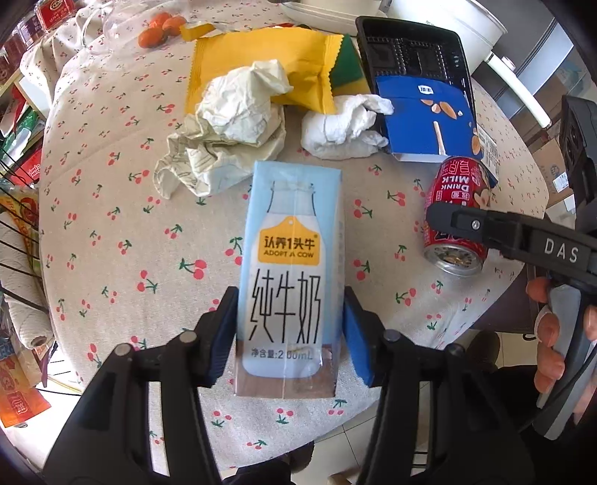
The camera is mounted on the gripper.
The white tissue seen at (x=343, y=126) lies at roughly 129 mm from the camera.
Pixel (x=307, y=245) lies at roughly 103 mm from the camera.
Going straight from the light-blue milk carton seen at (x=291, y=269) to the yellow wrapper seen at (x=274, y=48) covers 128 mm.
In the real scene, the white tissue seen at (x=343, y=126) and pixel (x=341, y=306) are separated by 105 mm, point to point.
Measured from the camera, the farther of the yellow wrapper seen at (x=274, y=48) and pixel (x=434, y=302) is pixel (x=434, y=302).
